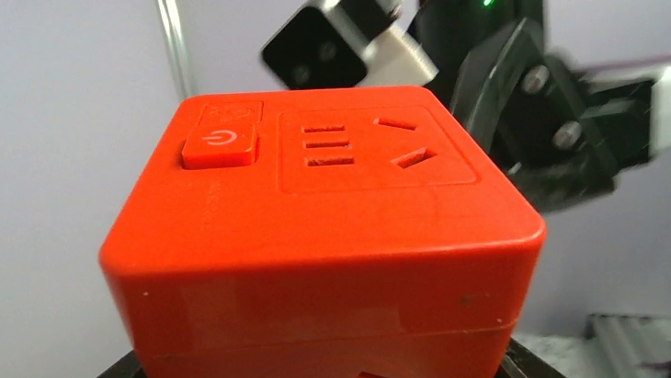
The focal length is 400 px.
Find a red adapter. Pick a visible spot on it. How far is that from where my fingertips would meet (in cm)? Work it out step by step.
Where the fingertips would meet: pixel (327, 340), depth ≈ 9.5 cm
Red adapter: pixel (324, 241), depth ≈ 5.0 cm
Ahead = object depth - fingertip depth = 5.0 - 9.5 = -4.5 cm
Right of the fingertips ≈ -0.1 cm
Down from the fingertips ≈ -2.9 cm
Total distance = √(ahead² + right² + down²) = √((-4.5)² + (-0.1)² + (-2.9)²) = 5.4 cm
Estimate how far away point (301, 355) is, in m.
0.06
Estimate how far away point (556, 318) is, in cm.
72.5
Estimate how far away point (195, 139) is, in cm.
7.1
